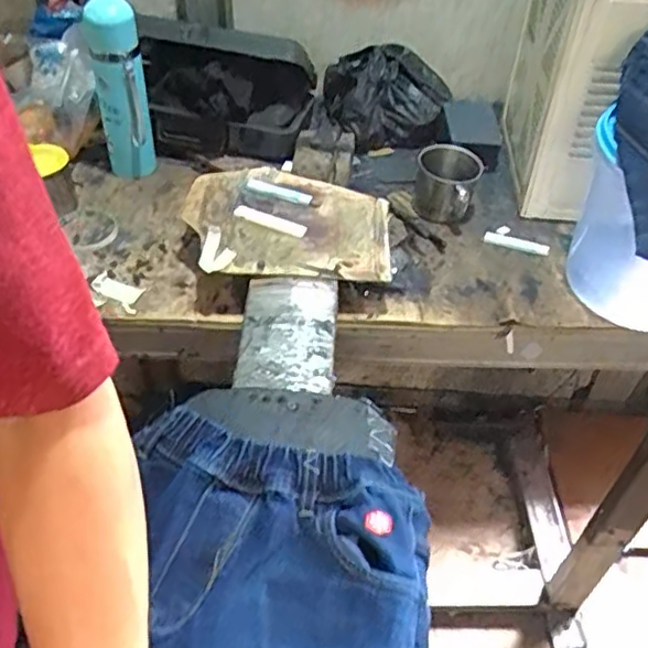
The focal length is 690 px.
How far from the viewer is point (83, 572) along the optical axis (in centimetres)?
35.8

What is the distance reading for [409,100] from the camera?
0.984 m

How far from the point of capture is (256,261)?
752 mm

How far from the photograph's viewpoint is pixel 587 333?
0.791 m

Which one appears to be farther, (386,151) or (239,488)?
(386,151)

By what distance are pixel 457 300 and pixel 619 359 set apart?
0.682 ft

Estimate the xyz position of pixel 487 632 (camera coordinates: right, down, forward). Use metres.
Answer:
(0.316, 0.595, 1.335)

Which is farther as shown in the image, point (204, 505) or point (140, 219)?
point (140, 219)

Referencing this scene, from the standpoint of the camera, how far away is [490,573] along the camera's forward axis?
1.397 meters

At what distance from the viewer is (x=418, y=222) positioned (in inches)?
34.99

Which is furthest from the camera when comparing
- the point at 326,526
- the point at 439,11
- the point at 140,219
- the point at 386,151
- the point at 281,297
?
the point at 439,11

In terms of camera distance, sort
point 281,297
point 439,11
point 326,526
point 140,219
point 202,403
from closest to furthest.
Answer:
point 326,526 < point 202,403 < point 281,297 < point 140,219 < point 439,11

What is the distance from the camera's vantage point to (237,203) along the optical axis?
2.710ft

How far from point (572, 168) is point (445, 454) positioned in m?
0.923

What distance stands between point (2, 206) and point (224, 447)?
335 mm

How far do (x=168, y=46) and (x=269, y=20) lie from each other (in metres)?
0.236

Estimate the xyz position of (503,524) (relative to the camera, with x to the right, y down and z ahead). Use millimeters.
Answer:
(376, 420, 1452)

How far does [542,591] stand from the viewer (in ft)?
4.453

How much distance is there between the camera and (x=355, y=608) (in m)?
0.491

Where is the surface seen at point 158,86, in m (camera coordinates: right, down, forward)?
(-0.230, -0.329, 0.958)

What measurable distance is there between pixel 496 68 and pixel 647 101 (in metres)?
0.420

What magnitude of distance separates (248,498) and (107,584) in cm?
20.3

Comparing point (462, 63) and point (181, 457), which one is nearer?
point (181, 457)
